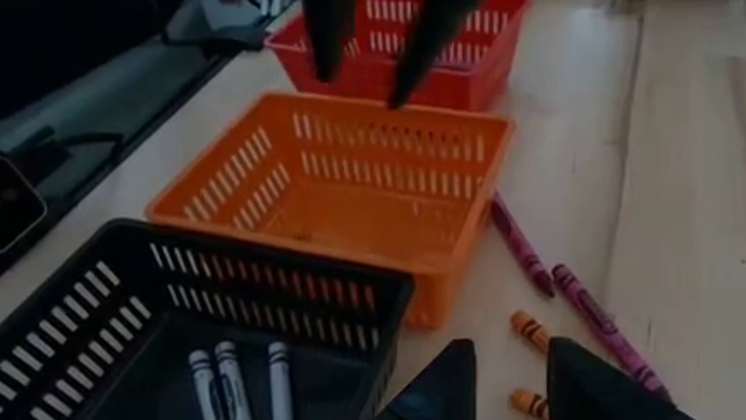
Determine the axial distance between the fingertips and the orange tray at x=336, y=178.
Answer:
Approx. 24.3 cm.
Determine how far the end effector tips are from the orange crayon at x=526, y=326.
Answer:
The gap is 15.4 cm.
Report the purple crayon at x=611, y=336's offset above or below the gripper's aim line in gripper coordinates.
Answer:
Shift 6.4 cm down.
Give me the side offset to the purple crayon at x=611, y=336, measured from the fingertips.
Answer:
5.9 cm right or so.
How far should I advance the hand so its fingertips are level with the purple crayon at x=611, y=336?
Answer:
The purple crayon at x=611, y=336: 13.3 cm.
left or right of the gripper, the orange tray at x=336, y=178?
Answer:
Left for the orange tray at x=336, y=178.
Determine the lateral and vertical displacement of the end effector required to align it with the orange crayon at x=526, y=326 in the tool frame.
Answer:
You'd move 2.1 cm right and 6.2 cm down.
